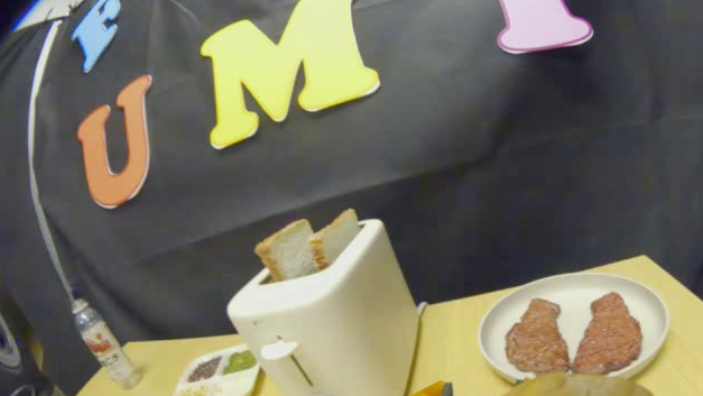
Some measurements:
- distance camera the surface at (372, 282)
Give it in inches. No need to be exact.
- From the lens, the surface at (372, 282) is about 13 inches away.
- What distance separates the surface at (610, 332) from the surface at (545, 200) (inches)? No need to be exact.
- Going straight from the surface at (610, 332) to the surface at (545, 200) covers 13 inches.
- Need the farther of the surface at (610, 332) and the surface at (395, 185) from the camera.
- Between the surface at (610, 332) and the surface at (395, 185), the object deeper in the scene is the surface at (395, 185).
- Range to the surface at (298, 261) (inches)? No need to be exact.
- In this image, the depth of the surface at (298, 261) is roughly 15 inches.
- Between the surface at (279, 200) and the surface at (372, 282), what's the distance (inches)? No need to be exact.
- The real-world distance between the surface at (279, 200) and the surface at (372, 282) is approximately 14 inches.
- closest to cam between the surface at (279, 200) and the surface at (545, 200)?
- Between the surface at (545, 200) and the surface at (279, 200), the nearer to the camera turns out to be the surface at (545, 200).
- For this image, determine the depth of the surface at (176, 351). Give it in inches. No need to be exact.
- The distance between the lens and the surface at (176, 351) is 25 inches.
